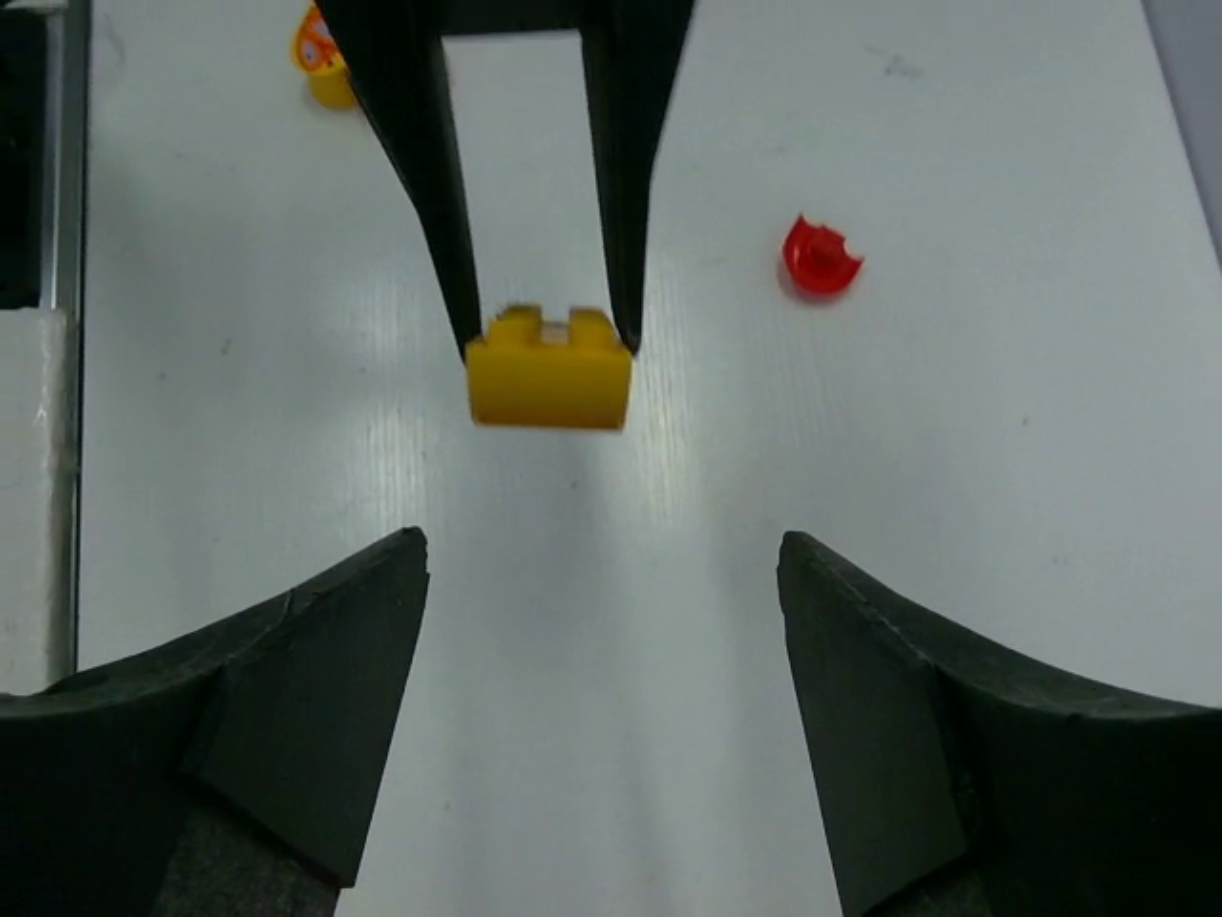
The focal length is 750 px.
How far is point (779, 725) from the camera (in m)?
0.405
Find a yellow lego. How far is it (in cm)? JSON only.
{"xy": [537, 373], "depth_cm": 14.5}
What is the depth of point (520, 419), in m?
0.152
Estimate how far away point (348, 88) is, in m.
0.462
